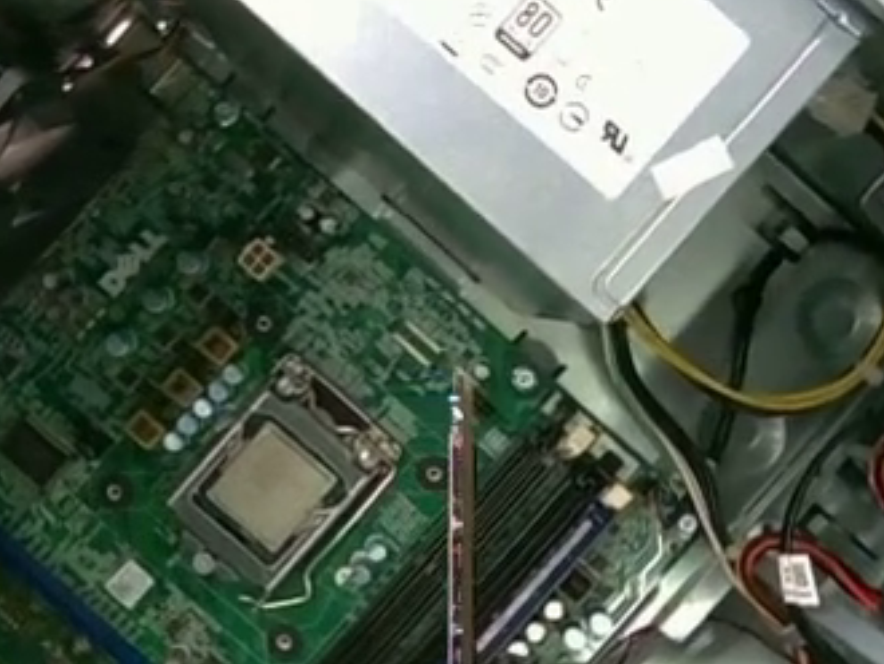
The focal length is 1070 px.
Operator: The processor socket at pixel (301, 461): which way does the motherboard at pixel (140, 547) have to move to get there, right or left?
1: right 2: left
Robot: 1: right
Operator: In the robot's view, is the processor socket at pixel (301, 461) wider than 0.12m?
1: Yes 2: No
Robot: 2: No
